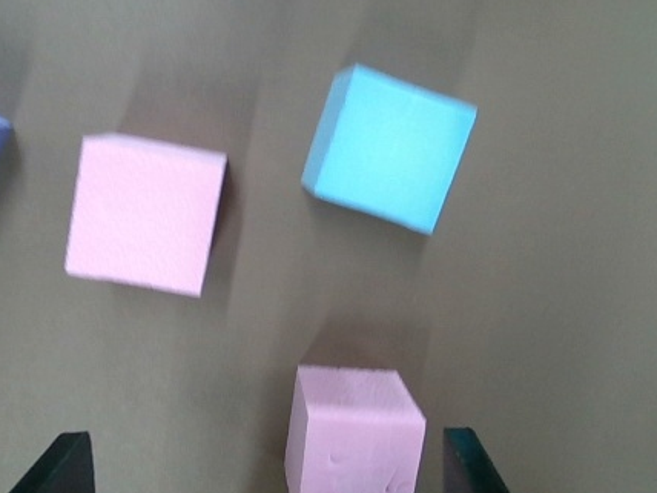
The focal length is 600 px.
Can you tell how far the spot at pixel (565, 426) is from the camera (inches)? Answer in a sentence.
The distance from the camera to the spot at pixel (565, 426) is 14.9in.

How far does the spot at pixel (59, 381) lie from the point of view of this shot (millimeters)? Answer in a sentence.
Relative to the camera, the spot at pixel (59, 381) sits at a depth of 327mm.

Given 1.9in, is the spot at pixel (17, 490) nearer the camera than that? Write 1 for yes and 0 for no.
0

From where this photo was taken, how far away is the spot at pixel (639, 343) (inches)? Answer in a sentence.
In this image, the depth of the spot at pixel (639, 343) is roughly 14.7in.

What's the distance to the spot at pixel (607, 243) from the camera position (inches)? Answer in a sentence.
The range from the camera to the spot at pixel (607, 243) is 14.0in.

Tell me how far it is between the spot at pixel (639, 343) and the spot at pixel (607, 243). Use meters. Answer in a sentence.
The Euclidean distance from the spot at pixel (639, 343) to the spot at pixel (607, 243) measures 0.070m.

